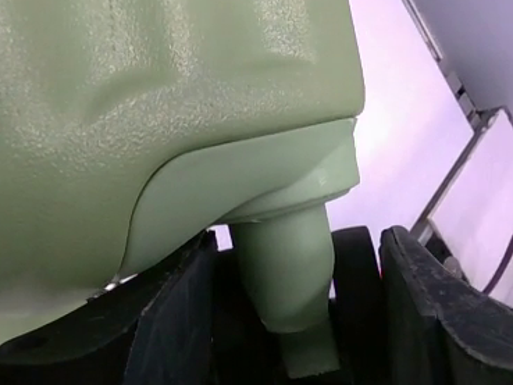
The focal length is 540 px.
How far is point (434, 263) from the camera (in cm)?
11.2
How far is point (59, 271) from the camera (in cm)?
9.3
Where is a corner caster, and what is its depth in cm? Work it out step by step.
Position in the image: (294, 293)
Endpoints: (253, 304), (329, 286)
Size in pixels = √((329 - 253)² + (304 - 286)²) = 78 px
Actual size ≈ 1.8 cm
Depth = focal length × actual size / size in pixels = 540 × 1.8 / 78 = 12.5 cm
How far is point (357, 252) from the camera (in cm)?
13.4
